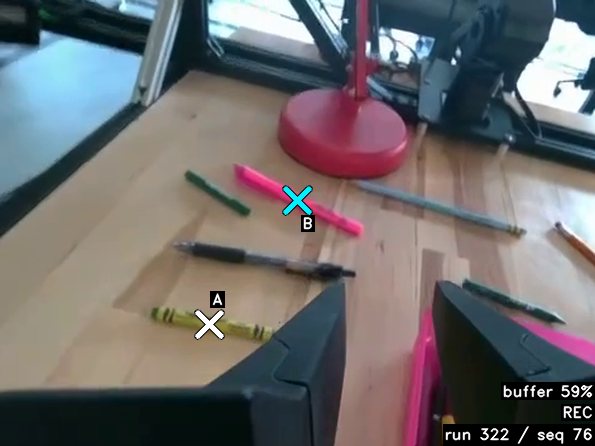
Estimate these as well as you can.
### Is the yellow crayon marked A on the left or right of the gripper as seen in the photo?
Left

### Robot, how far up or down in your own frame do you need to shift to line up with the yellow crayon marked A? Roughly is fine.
Down: 4 in

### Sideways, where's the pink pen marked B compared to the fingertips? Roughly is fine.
Left: 2 in

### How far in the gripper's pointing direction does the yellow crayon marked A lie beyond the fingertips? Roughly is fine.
About 5 in

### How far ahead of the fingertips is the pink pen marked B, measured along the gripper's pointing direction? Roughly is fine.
About 10 in

